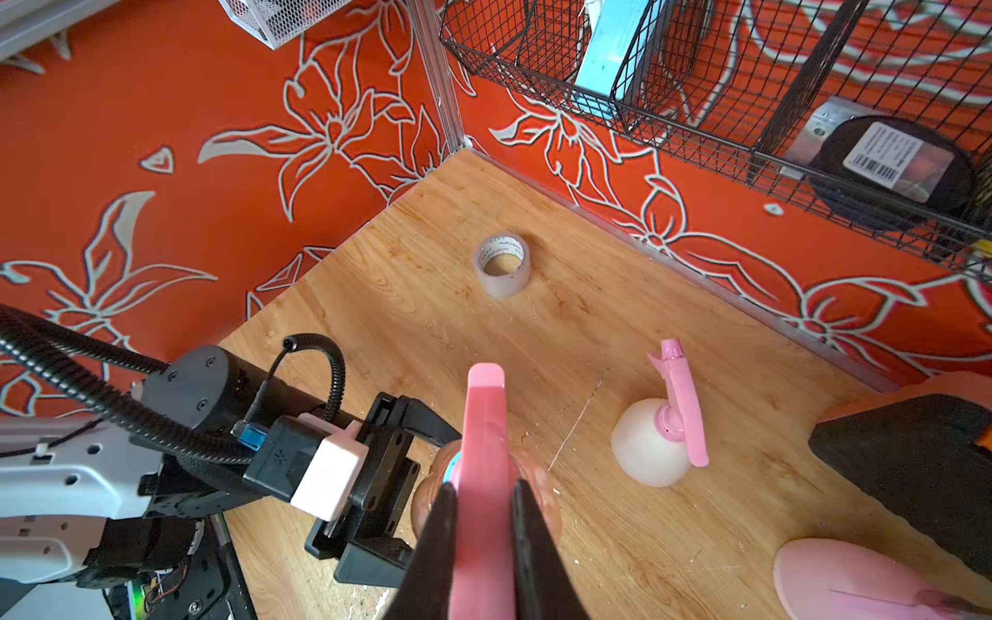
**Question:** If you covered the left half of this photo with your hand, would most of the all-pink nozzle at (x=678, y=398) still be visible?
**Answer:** yes

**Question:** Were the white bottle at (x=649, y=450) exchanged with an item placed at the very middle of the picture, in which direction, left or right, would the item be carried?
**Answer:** right

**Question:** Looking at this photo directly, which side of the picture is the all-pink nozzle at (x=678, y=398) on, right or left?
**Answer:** right

